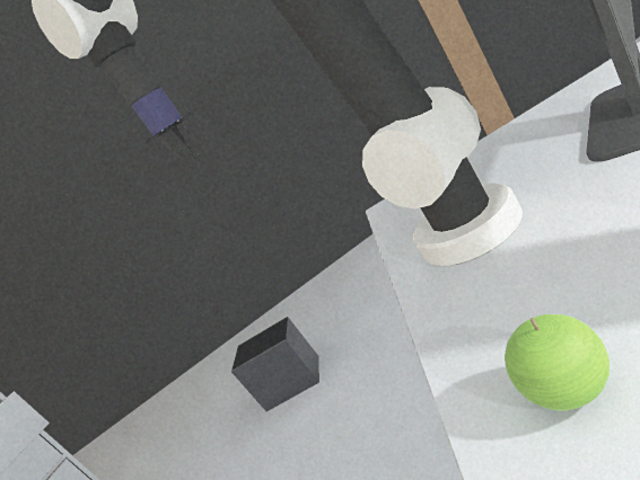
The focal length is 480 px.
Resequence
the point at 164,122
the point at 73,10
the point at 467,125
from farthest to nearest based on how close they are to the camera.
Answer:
the point at 164,122 > the point at 73,10 > the point at 467,125

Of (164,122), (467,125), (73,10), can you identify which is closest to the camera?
(467,125)

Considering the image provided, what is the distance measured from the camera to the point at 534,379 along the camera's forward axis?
0.308 metres

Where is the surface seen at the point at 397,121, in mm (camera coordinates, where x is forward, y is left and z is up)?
(526, -86, 132)

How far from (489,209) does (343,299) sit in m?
2.084

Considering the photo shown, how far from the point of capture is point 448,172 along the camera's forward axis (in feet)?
1.696

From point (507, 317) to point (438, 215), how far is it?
168mm

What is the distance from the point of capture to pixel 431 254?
0.581 meters

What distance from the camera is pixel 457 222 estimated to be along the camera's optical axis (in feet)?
1.858

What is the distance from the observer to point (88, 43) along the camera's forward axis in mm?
747

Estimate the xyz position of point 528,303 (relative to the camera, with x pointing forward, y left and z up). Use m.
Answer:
(0.440, -0.195, -0.060)

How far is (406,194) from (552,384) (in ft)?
0.977

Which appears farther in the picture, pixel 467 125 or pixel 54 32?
pixel 54 32

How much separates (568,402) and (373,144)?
1.092 feet

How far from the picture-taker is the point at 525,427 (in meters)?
0.335

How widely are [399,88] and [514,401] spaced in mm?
336

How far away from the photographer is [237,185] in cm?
289.0

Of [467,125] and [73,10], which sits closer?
[467,125]

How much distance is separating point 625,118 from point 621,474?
494mm

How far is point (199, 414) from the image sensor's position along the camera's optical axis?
2482 millimetres

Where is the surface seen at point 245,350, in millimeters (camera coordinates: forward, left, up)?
(2130, 334, -498)

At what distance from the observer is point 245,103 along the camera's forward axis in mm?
2803
